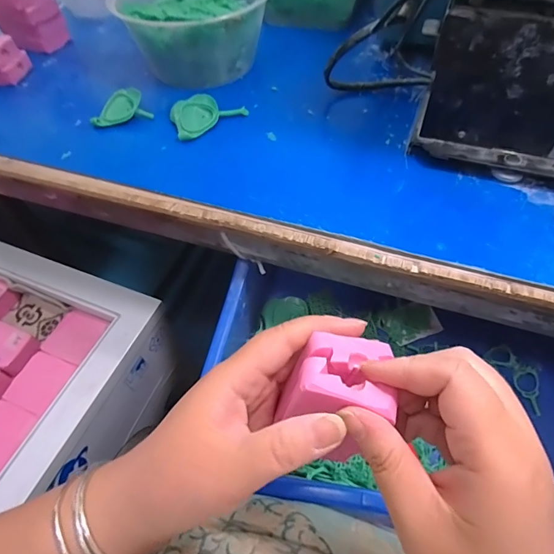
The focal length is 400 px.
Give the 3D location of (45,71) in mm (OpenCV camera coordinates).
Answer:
(-276, -244, 459)

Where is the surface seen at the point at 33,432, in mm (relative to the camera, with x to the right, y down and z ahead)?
(-229, 146, 376)

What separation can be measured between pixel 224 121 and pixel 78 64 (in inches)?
9.22

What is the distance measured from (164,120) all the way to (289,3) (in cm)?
23.5

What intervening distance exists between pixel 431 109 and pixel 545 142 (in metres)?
0.088

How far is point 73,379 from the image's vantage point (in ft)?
1.333

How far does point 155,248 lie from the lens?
1301 mm

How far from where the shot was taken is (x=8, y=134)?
401mm

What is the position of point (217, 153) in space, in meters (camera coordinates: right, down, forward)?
(-0.055, -0.115, 0.361)

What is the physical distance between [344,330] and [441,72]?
21.1 cm

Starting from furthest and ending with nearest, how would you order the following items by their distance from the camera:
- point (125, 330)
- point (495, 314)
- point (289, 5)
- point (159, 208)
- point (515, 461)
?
point (289, 5), point (125, 330), point (159, 208), point (495, 314), point (515, 461)

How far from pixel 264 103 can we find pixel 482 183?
0.221 m

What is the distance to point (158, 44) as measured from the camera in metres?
0.376

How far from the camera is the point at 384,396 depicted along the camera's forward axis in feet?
0.596

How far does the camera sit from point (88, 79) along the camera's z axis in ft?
1.464

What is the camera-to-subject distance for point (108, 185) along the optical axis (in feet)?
1.105

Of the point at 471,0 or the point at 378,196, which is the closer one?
the point at 471,0

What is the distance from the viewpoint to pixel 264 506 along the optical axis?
27.6 centimetres

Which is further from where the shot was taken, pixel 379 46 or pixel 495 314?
pixel 379 46

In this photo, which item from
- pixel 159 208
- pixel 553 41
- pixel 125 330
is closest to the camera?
pixel 553 41

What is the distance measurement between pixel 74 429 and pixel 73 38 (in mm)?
481

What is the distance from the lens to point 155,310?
17.54 inches

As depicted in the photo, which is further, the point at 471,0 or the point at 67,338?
the point at 67,338
